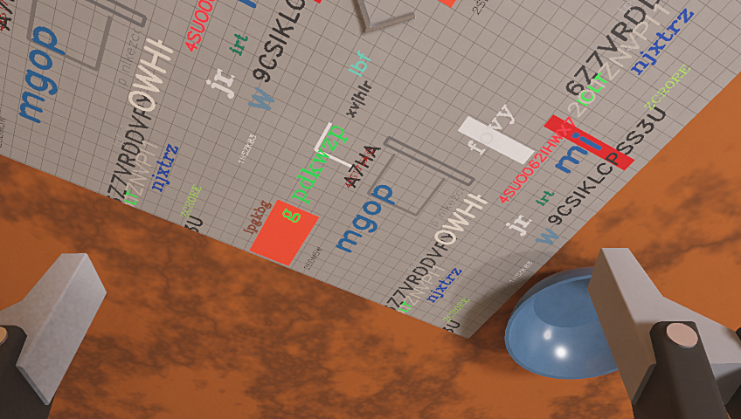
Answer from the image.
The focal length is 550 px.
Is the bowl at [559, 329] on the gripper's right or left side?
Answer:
right
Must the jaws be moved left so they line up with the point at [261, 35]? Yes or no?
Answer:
yes
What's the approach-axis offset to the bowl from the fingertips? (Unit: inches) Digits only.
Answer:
7.9
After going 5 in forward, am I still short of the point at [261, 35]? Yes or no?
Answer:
yes
